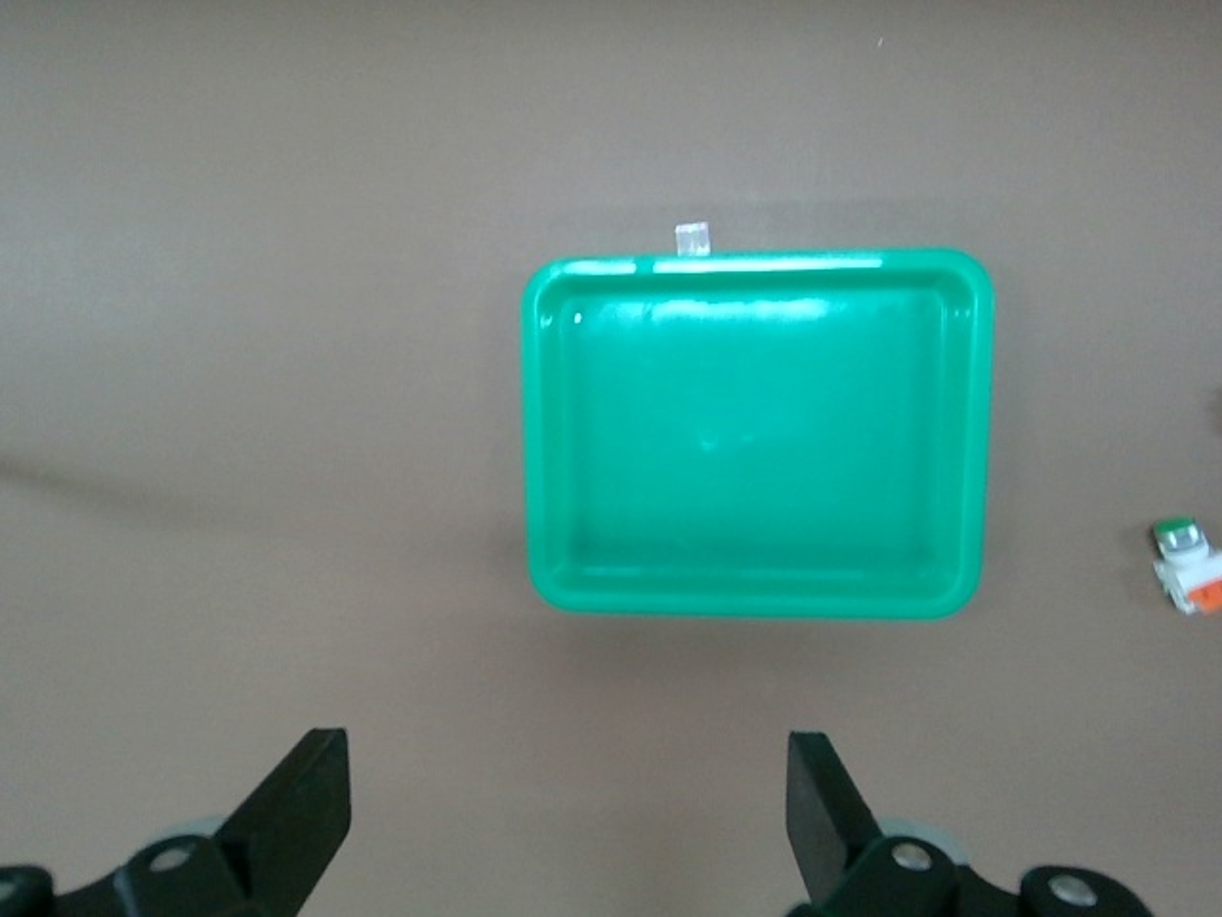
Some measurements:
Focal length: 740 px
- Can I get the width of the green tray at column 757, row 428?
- Approximately 0.330 m.
